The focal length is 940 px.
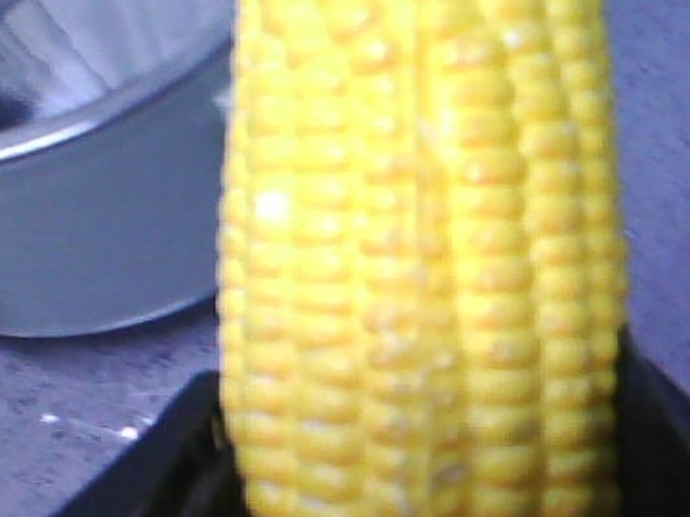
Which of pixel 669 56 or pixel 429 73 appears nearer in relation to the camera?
pixel 429 73

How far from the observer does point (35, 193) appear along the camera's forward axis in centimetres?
26.3

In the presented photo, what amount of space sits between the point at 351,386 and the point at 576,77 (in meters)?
0.04

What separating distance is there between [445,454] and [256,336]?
0.02 m

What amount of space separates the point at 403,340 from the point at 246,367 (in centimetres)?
1.7

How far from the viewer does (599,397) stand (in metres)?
0.10

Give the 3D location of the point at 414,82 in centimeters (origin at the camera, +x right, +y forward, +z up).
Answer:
(0.7, 9.2, 1.7)

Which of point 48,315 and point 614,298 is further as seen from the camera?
point 48,315

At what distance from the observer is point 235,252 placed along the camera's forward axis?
0.10 metres

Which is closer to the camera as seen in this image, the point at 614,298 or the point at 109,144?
the point at 614,298

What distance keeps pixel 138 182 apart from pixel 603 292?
0.20 meters

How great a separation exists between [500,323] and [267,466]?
0.03 meters

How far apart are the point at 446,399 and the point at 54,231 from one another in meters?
0.21

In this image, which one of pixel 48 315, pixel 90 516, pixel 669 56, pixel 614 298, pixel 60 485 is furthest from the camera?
pixel 669 56

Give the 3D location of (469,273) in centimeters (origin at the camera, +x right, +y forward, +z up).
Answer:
(1.2, 9.3, -0.2)

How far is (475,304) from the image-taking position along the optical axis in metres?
0.09

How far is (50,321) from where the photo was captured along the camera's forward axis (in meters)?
0.33

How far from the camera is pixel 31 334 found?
13.25 inches

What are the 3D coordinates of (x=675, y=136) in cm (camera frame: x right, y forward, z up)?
(13.9, 38.5, 5.1)

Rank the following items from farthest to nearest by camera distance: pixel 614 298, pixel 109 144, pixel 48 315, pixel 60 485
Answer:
pixel 60 485 → pixel 48 315 → pixel 109 144 → pixel 614 298

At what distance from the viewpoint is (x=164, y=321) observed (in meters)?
0.38

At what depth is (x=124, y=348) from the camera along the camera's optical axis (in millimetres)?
372

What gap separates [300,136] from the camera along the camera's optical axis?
0.09 meters
